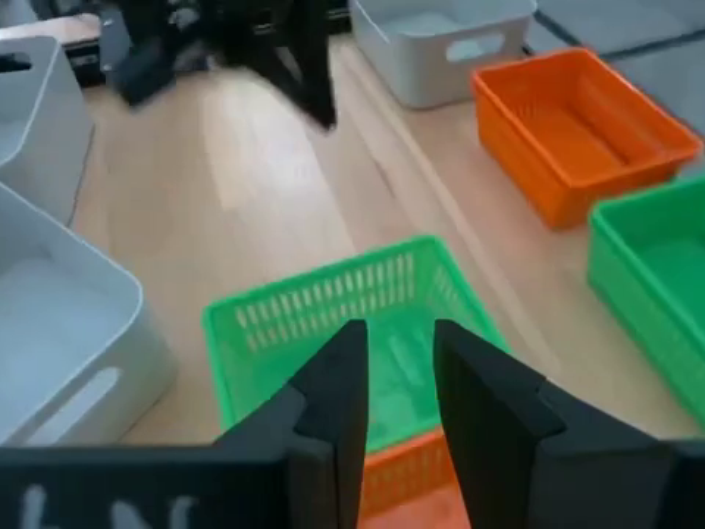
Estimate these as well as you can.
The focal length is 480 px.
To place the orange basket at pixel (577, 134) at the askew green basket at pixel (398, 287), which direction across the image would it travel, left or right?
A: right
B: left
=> B
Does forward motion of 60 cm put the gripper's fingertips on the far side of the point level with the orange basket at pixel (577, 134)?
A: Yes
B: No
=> A
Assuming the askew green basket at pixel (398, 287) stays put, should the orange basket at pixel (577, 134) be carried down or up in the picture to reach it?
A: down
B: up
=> A
